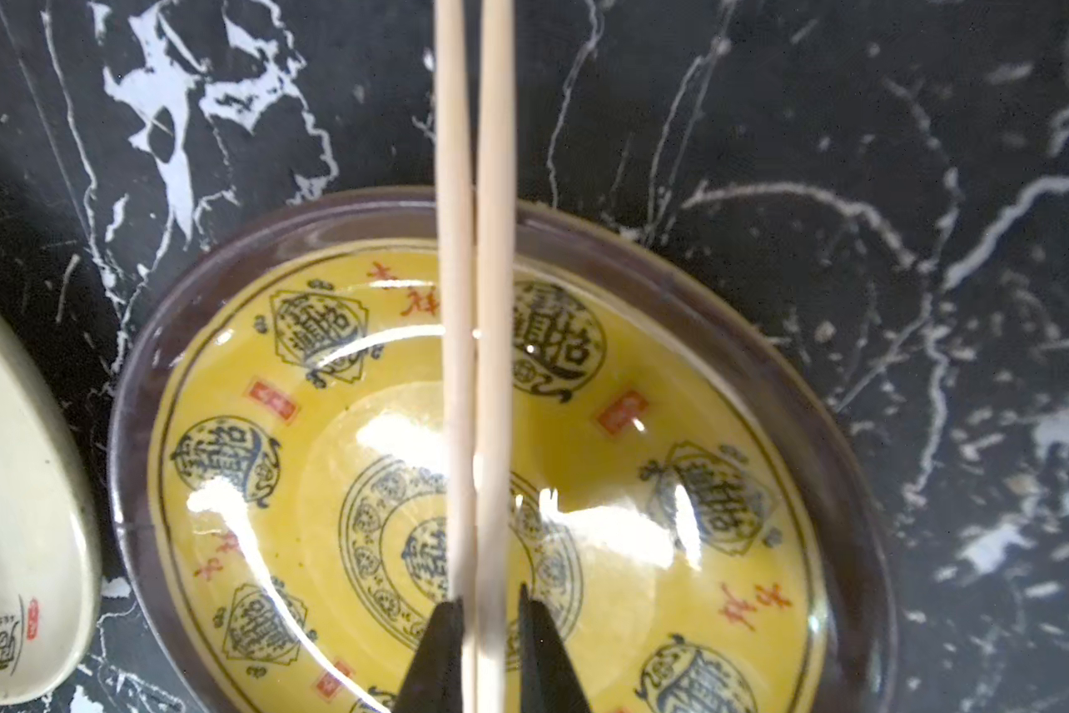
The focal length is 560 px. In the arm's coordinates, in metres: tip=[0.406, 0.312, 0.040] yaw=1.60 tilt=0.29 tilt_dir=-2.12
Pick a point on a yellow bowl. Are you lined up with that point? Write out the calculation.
Yellow bowl: at (696, 550)
Going straight down, the gripper lands at: (496, 632)
Error right in the image ≈ 0.033 m
Error up in the image ≈ 0.008 m
Image right, in the arm's axes = (cos(yaw), sin(yaw)) = (cos(1.60), sin(1.60)) = (-0.029, 1.000)
Image up, in the arm's axes = (-sin(yaw), cos(yaw)) = (-1.000, -0.029)
Move = error right × image right + error up × image up = 0.033 × (-0.029, 1.000) + 0.008 × (-1.000, -0.029) = (-0.009, 0.033) m
Goal = tip + move = (0.406, 0.312) + (-0.009, 0.033) = (0.397, 0.345) m
Distance to move = √((-0.009)² + 0.033²) = 0.034 m
Lined up (within 0.02 m)? 0.034 ≥ 0.02, so no
